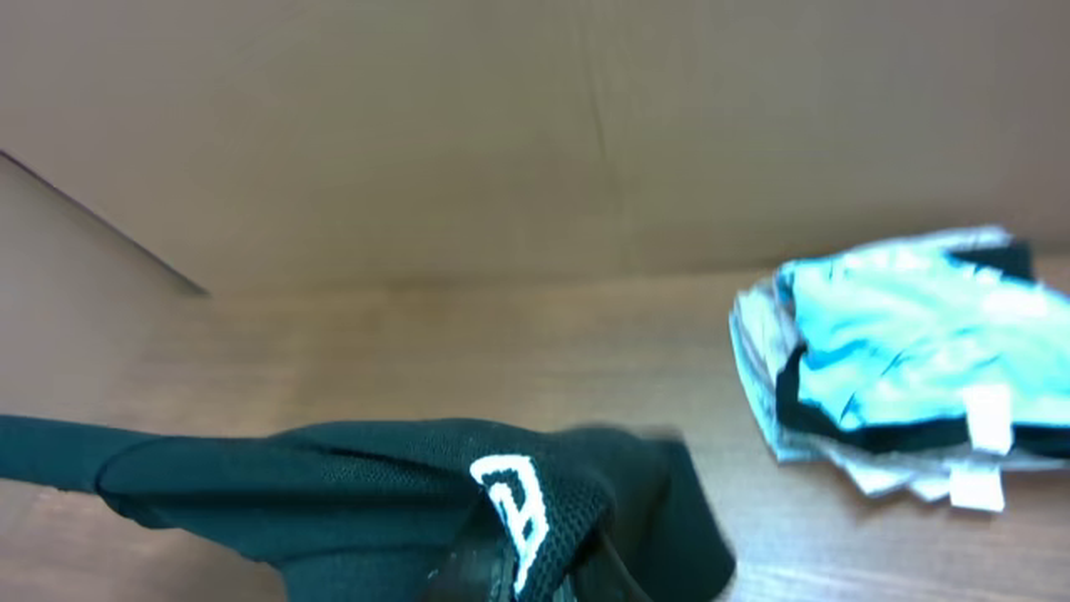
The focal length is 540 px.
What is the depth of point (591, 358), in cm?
72.0
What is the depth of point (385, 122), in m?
0.62
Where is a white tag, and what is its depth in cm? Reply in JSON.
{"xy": [975, 477], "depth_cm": 47.0}
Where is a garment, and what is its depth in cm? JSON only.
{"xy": [574, 492], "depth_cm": 8.0}
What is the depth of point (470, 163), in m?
0.65
